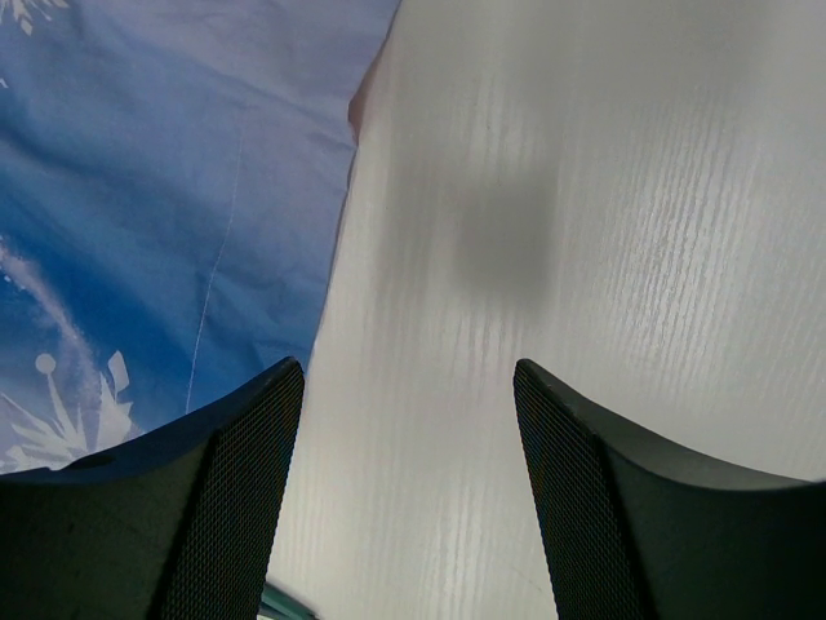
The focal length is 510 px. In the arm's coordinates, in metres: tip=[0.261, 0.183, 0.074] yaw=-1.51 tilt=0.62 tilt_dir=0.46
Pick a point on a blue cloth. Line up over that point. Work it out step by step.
Blue cloth: at (176, 141)
Where the gripper would land: (446, 311)
Error right in the image ≈ -0.105 m
Error up in the image ≈ 0.064 m
Image right, in the arm's axes = (cos(yaw), sin(yaw)) = (cos(-1.51), sin(-1.51)) = (0.061, -0.998)
Image up, in the arm's axes = (-sin(yaw), cos(yaw)) = (0.998, 0.061)
Move = error right * image right + error up * image up = -0.105 * (0.061, -0.998) + 0.064 * (0.998, 0.061) = (0.057, 0.109) m
Target = tip + move = (0.261, 0.183) + (0.057, 0.109) = (0.318, 0.292) m
Length of the move = sqrt(0.057^2 + 0.109^2) = 0.123 m
Lined up already (within 0.02 m)? 0.123 >= 0.02, so no
